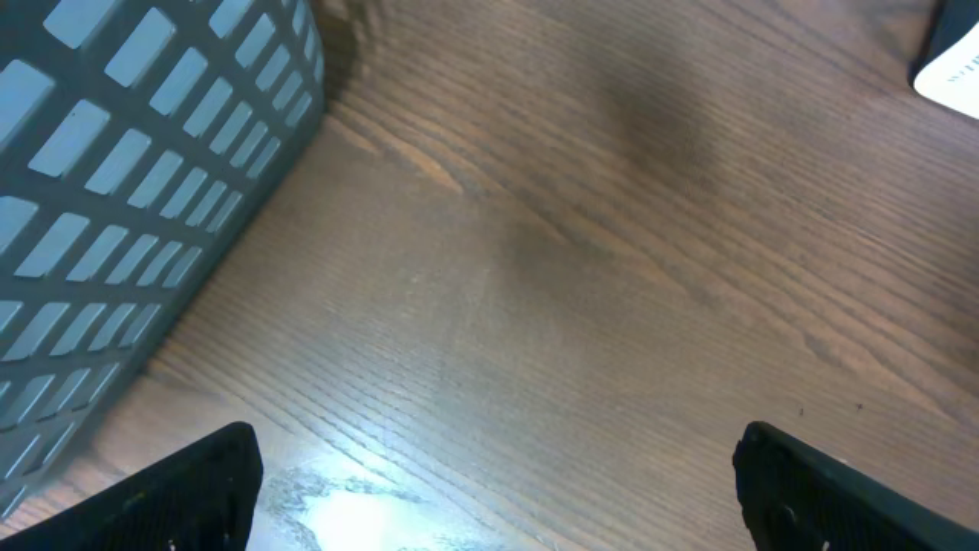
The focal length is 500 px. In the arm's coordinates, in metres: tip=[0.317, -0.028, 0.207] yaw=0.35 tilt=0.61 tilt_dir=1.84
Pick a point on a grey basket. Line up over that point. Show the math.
Grey basket: at (161, 92)
Spot straight below the gripper: (471, 384)
Error right in the picture: about -0.115 m
Error up in the picture: about 0.110 m
Picture right, in the arm's axes = (cos(yaw), sin(yaw)) = (cos(0.35), sin(0.35)) = (0.939, 0.343)
Picture up, in the arm's axes = (-sin(yaw), cos(yaw)) = (-0.343, 0.939)
Move = error right * picture right + error up * picture up = -0.115 * (0.939, 0.343) + 0.110 * (-0.343, 0.939) = (-0.146, 0.064) m
Goal = tip + move = (0.317, -0.028) + (-0.146, 0.064) = (0.171, 0.036) m
Length of the move = sqrt((-0.146)^2 + 0.064^2) = 0.159 m
Lined up before the move (within 0.02 m)? 0.159 >= 0.02, so no
